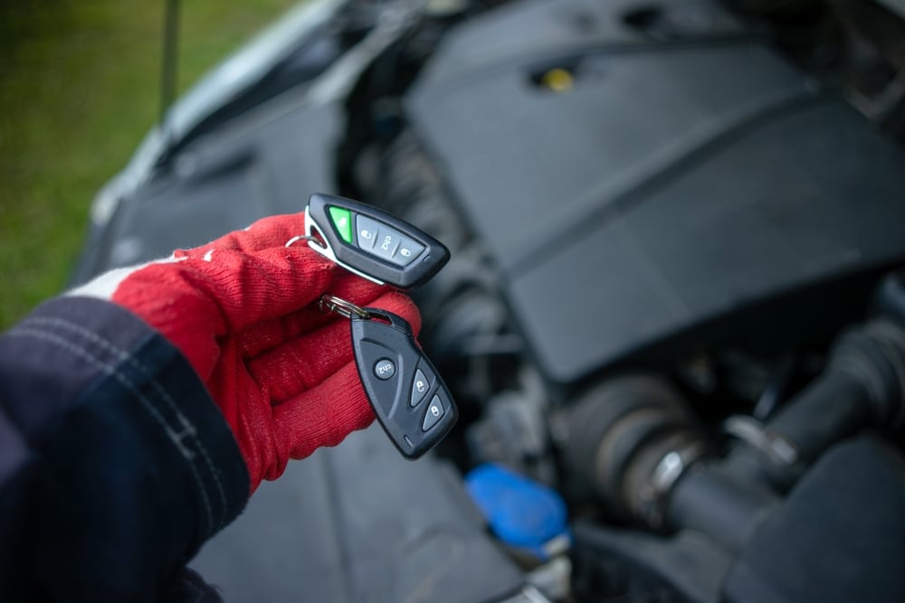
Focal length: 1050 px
| deeper object, the car key fob at pixel x=400, y=383 vs the blue plastic part at pixel x=518, y=508 | The blue plastic part. |
| distance camera to the red glove at pixel x=261, y=335 | 20.0 inches. |
| point x=661, y=483 z-depth | 28.9 inches. |
| straight-line distance the red glove at pixel x=261, y=335 to the blue plastic part at pixel x=518, y=508 | 11.8 inches. |
| z offset point x=655, y=102 from point x=395, y=496 | 8.8 inches. |
| depth to point x=395, y=500 | 28.0 inches. |
